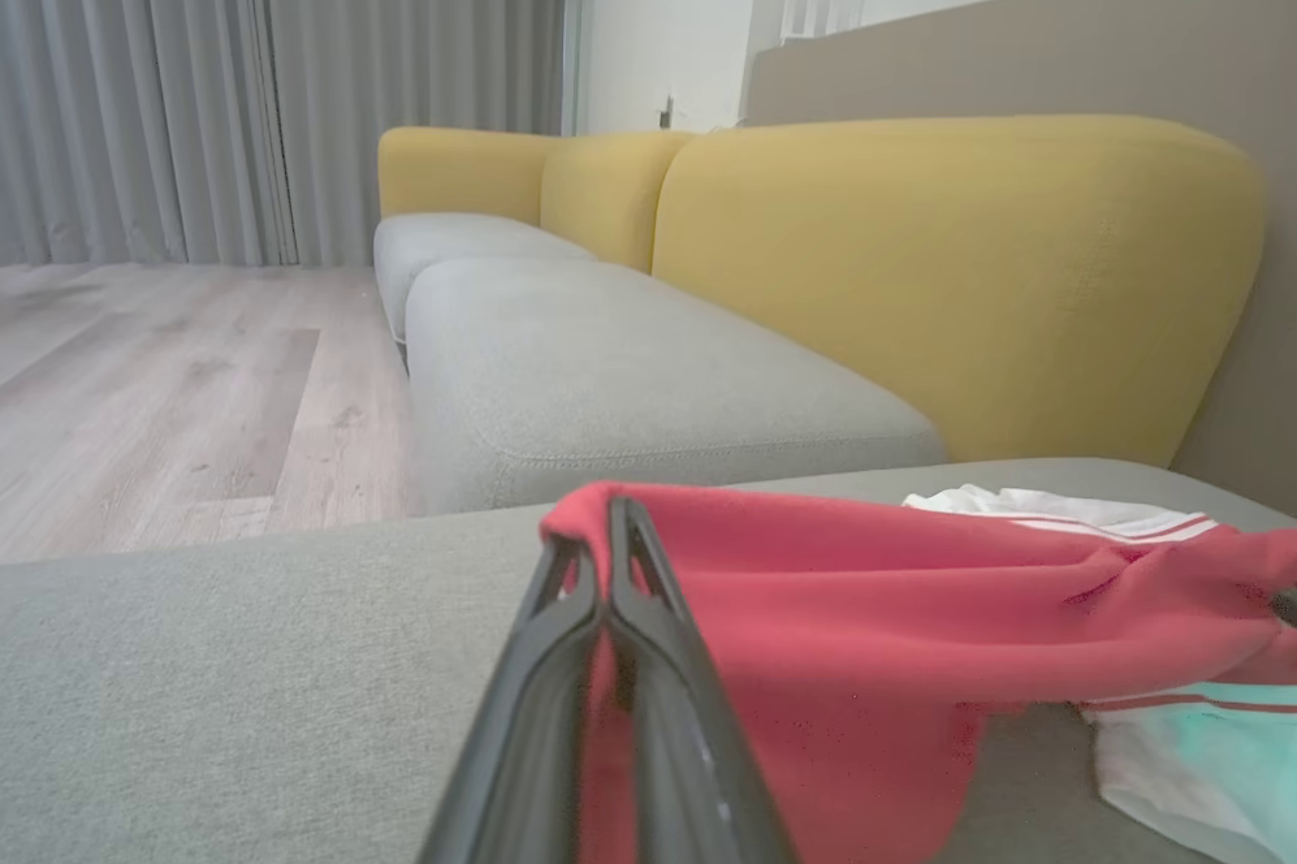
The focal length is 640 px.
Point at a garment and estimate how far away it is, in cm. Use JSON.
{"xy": [1063, 599], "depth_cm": 26.0}
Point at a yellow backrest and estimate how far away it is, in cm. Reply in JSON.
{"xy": [1006, 258], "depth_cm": 71.0}
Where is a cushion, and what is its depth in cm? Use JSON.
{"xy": [595, 378], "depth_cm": 70.0}
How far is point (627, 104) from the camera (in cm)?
252.1
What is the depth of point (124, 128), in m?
2.78
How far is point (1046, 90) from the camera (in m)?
0.93
